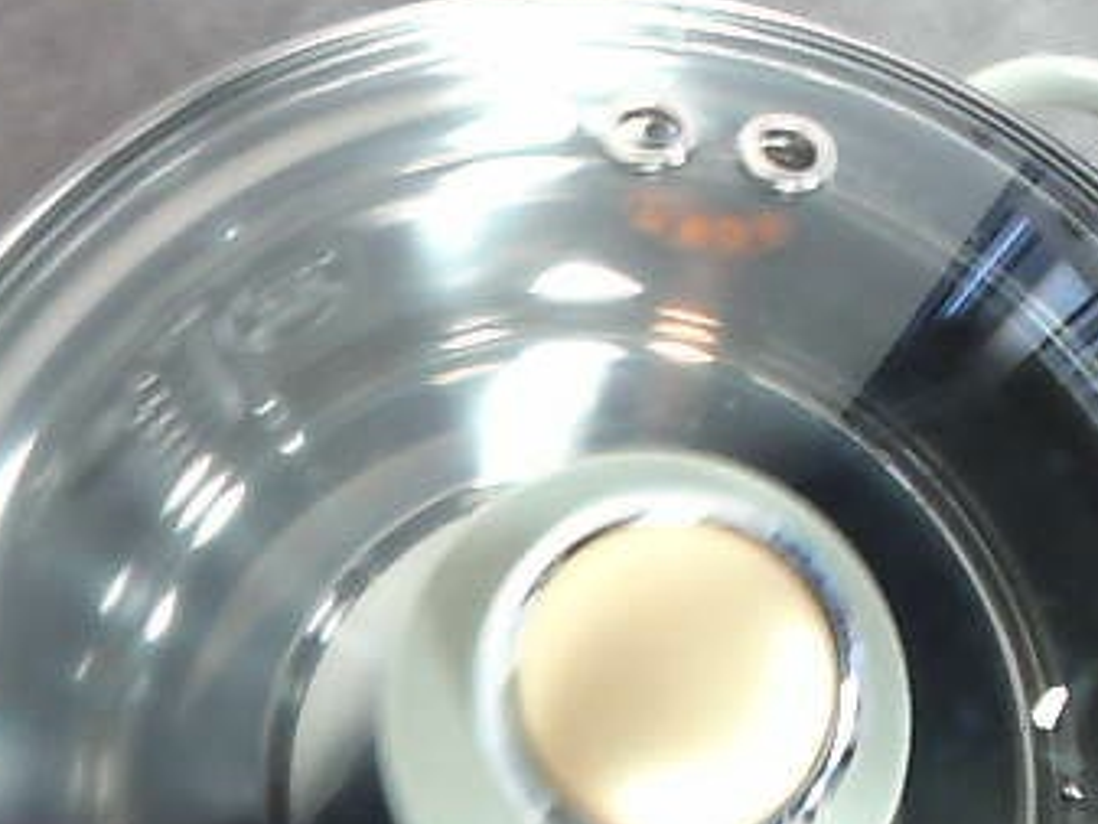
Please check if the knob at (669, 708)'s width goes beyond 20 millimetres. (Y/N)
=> Y
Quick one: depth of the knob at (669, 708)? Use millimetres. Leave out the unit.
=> 174
